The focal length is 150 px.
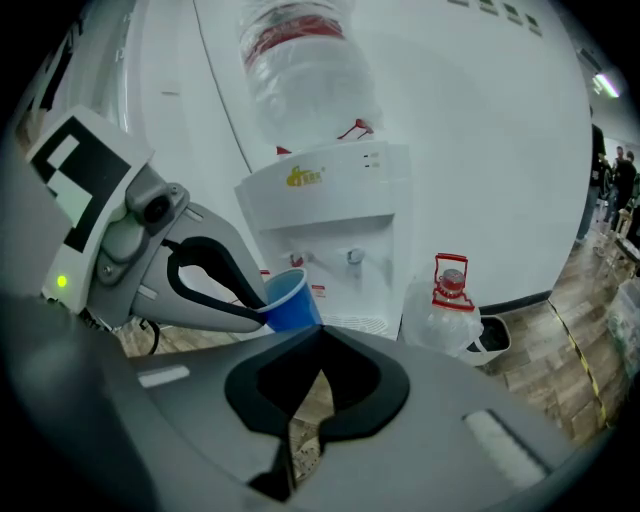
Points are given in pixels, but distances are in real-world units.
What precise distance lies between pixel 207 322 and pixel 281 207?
0.198m

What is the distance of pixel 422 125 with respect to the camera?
0.973ft

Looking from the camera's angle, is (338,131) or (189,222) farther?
(338,131)

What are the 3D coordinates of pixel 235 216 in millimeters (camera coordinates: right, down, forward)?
(-383, -160, 605)

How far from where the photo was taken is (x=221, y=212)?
0.614 metres

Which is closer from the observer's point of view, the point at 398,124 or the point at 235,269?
the point at 235,269

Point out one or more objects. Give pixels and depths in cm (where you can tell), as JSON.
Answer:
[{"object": "dispenser", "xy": [329, 216], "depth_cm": 22.8}, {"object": "small bin", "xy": [489, 340]}, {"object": "cup", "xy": [293, 297], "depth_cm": 12.7}]

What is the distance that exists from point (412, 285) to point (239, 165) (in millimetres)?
791

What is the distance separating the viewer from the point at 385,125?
244 millimetres

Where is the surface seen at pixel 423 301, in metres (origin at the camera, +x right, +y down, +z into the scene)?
(0.316, 0.153, 0.409)

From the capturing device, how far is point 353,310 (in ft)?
1.250

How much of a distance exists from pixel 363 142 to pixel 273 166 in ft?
0.438

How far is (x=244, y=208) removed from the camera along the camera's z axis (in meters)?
0.261

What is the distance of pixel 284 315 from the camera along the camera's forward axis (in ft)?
0.416

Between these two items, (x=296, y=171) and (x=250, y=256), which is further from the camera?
(x=296, y=171)

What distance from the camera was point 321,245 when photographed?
29.8 centimetres

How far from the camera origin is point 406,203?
0.632 ft

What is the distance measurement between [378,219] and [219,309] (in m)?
0.238
